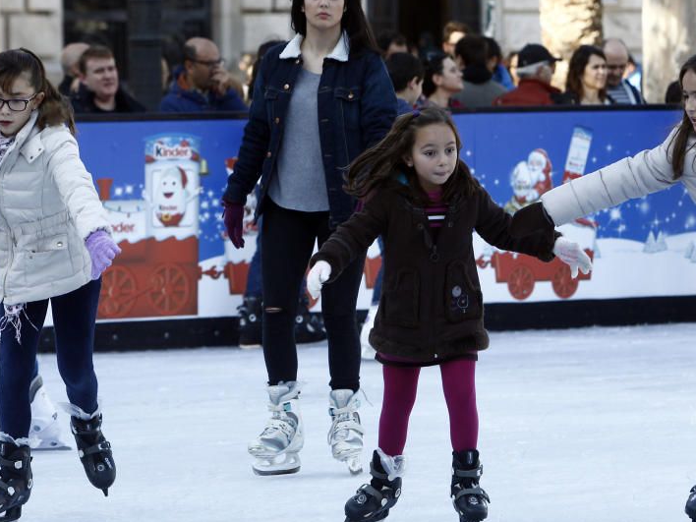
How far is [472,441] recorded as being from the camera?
26.8 feet

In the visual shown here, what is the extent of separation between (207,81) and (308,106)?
6.37 metres

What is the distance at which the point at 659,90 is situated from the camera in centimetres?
2244

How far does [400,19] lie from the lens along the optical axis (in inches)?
1596

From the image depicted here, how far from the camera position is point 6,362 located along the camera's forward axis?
8.65 metres

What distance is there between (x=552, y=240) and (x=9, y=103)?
1.64 m

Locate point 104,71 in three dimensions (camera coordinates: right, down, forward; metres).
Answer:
(-1.22, -0.95, 14.96)

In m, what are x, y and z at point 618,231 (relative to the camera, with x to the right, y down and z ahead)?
(1.47, -0.16, 16.17)

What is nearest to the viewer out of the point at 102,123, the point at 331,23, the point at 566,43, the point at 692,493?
the point at 692,493

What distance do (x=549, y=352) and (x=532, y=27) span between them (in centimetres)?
2108

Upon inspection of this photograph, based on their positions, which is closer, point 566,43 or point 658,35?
point 658,35

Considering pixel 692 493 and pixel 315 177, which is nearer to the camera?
pixel 692 493

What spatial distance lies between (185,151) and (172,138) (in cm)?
10

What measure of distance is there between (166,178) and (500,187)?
1911 millimetres

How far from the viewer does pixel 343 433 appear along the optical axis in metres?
9.64

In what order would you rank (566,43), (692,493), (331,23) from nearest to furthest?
(692,493) → (331,23) → (566,43)

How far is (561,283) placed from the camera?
52.7ft

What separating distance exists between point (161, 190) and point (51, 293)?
251 inches

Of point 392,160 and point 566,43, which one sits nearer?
point 392,160

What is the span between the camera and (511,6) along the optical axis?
35225mm

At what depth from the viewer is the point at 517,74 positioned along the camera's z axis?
1761 centimetres

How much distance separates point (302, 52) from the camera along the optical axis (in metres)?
9.80

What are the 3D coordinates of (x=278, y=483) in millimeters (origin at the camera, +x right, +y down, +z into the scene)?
(-219, 703, 9426)
